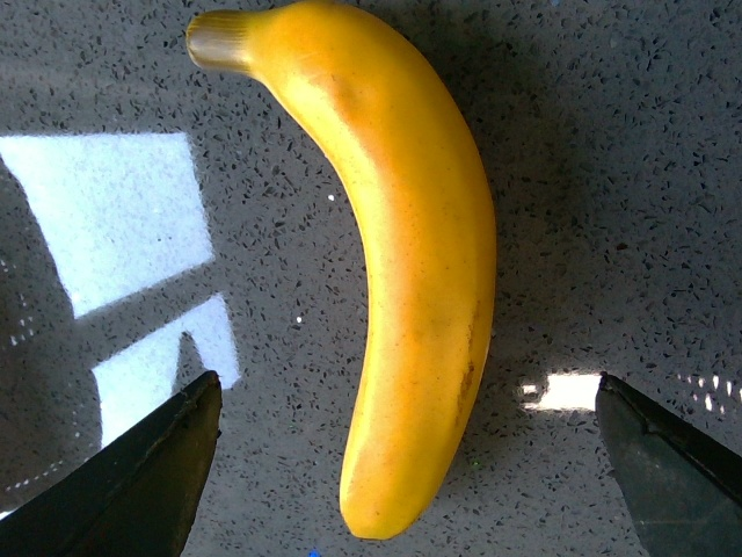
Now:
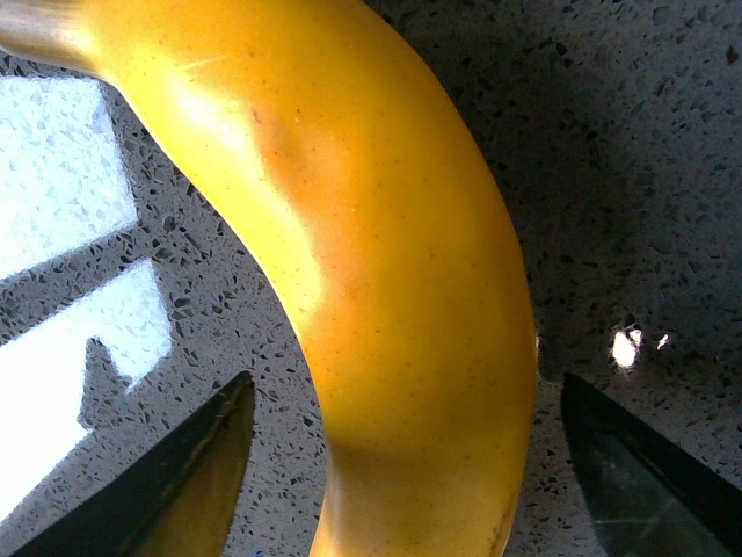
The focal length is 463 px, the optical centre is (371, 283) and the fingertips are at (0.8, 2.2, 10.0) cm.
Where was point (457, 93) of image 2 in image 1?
[449, 76]
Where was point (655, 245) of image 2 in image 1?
[583, 166]
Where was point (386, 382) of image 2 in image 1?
[398, 218]
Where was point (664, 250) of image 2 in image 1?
[590, 169]
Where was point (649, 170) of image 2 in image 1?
[572, 116]
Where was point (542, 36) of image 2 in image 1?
[497, 40]
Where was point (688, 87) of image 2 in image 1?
[588, 63]
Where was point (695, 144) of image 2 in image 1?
[599, 98]
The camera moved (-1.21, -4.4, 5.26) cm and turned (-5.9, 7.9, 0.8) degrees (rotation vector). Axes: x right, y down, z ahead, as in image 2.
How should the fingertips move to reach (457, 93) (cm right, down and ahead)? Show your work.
In image 1: (449, 76)
Lens distortion: small
Corrected for the turn = (449, 76) rotated by (5.9, -7.9, -0.8) degrees = (383, 18)
Disparity in y = 18 - 93 = -75 px
Pixels from centre = 18 - 283 = -265 px
Depth = (focal length * move down - pixels from centre * move ahead) / disparity = (463 * (-4.4) - (-265) * 5.26) / (-75) = (-2037.2 - (-1393.9)) / (-75) = -643.3 / (-75) = 8.6 cm
Right of the camera = (x - centre x) * depth / focal length = (457 - 371) * 8.6 / 463 = 1.6 cm
Down from the camera = (y - centre y) * depth / focal length = (93 - 283) * 8.6 / 463 = -3.5 cm
Offset = (right, down, depth) - fingertips = (1.6, -3.5, 8.6) - (0.8, 2.2, 10.0) = (0.8, -5.7, -1.4) cm
Between the fingers? no
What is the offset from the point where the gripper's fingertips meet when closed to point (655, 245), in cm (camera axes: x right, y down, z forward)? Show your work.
In image 1: (583, 166)
Lens distortion: small
Corrected for the turn = (583, 166) rotated by (5.9, -7.9, -0.8) degrees = (513, 119)
Disparity in x = 513 - 655 = -142 px
Pixels from centre = 513 - 371 = 142 px
Depth = (focal length * move right - pixels from centre * move ahead) / disparity = (463 * (-1.21) - 142 * 5.26) / (-142) = (-560.23 - 746.92) / (-142) = -1307.15 / (-142) = 9.2 cm
Right of the camera = (x - centre x) * depth / focal length = (655 - 371) * 9.2 / 463 = 5.6 cm
Down from the camera = (y - centre y) * depth / focal length = (245 - 283) * 9.2 / 463 = -0.8 cm
Offset = (right, down, depth) - fingertips = (5.6, -0.8, 9.2) - (0.8, 2.2, 10.0) = (4.8, -3.0, -0.8) cm
Between the fingers? no
